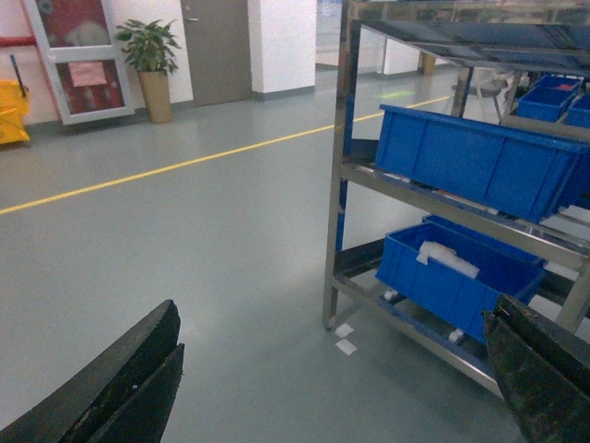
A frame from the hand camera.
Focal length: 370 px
Input: What's the z-distance of the shelf near [336, 185] from the camera (cm)?
Output: 112.6 centimetres
Input: The spot at pixel [83, 386] vs the spot at pixel [349, 290], which is nearer the lens?
Output: the spot at pixel [83, 386]
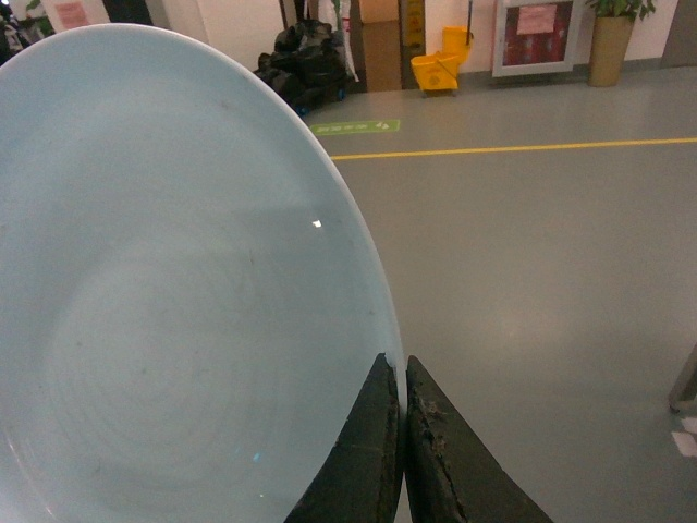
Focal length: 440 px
Input: What's the z-distance of the spot at pixel [66, 484] from the camera (cm)?
Output: 14.4 centimetres
Input: The spot at pixel [160, 50] vs the pale blue tray near [164, 306], which is nearer the lens?
Output: the spot at pixel [160, 50]
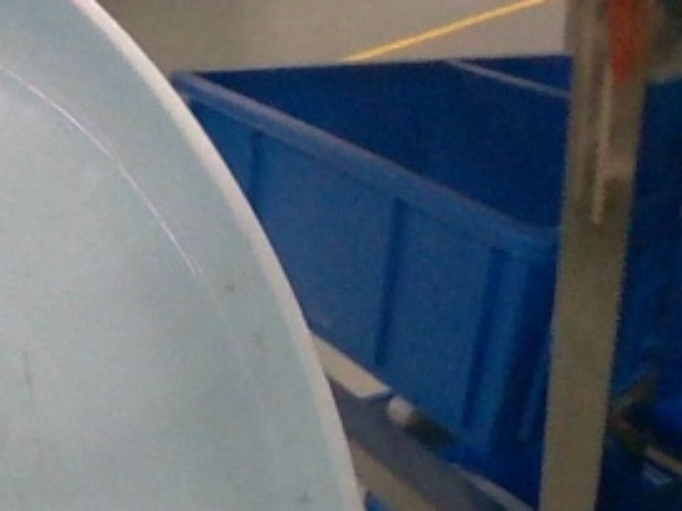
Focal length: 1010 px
Input: What's the z-distance of the spot at pixel [388, 333] from the camera (cm)?
Output: 76.3 centimetres
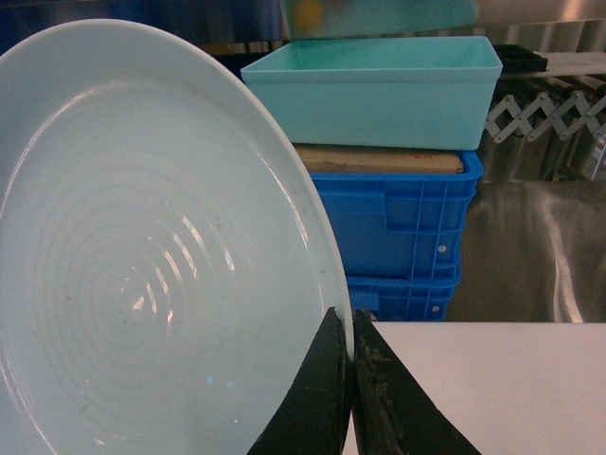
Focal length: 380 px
Input: What's the z-distance of the blue tray near [352, 223] from the camera (cm)?
Output: 48.0 centimetres
